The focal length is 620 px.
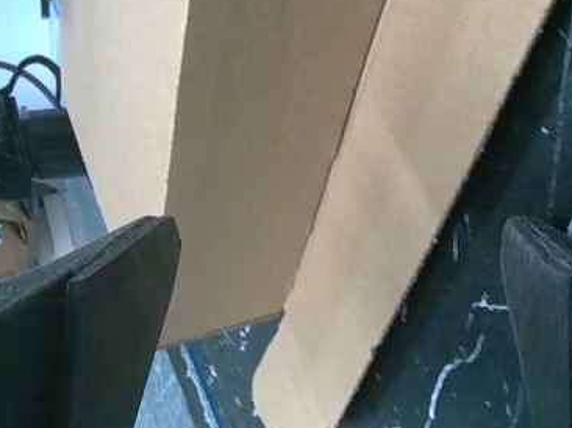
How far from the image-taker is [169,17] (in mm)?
167

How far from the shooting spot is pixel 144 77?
0.643ft

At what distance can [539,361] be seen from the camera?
10.8cm

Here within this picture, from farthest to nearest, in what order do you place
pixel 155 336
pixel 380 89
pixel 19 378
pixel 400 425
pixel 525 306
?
pixel 400 425 → pixel 380 89 → pixel 155 336 → pixel 525 306 → pixel 19 378

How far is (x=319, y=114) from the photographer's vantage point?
19.6cm

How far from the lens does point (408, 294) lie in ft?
0.652

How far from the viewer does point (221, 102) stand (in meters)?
0.178

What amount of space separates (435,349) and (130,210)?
12.3 centimetres

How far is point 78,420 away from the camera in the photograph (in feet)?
0.332

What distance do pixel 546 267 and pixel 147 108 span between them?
0.450 feet

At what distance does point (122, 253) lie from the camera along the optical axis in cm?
11.7

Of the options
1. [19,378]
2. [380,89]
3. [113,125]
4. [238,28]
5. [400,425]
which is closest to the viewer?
[19,378]

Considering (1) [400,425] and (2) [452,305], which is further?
(1) [400,425]

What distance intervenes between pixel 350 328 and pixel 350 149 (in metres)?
0.065

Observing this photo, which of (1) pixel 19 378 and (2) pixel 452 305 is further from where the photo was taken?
(2) pixel 452 305

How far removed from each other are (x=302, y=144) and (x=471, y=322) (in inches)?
3.05

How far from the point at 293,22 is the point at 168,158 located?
55 millimetres

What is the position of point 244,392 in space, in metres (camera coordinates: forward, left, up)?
(0.367, 0.022, -0.101)

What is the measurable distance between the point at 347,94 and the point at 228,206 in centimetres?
5.5

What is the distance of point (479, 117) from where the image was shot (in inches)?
5.75

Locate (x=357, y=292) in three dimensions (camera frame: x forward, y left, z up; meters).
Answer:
(0.215, -0.025, -0.027)

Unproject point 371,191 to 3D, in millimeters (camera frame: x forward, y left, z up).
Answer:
(196, -27, 7)
